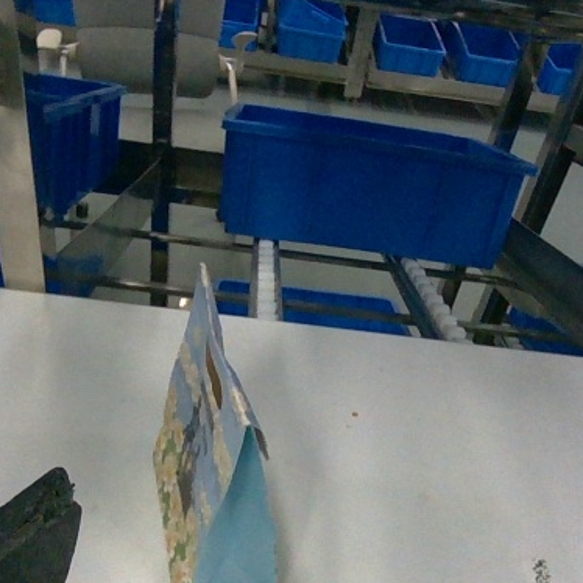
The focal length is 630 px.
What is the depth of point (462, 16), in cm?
91.5
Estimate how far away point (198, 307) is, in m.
0.34
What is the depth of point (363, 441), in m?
0.47
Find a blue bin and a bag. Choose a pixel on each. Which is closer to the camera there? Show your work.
Blue bin: pixel (307, 176), depth ≈ 93.2 cm
Bag: pixel (211, 452), depth ≈ 30.6 cm
Compare the depths: 30.6 < 93.2
Closer: bag
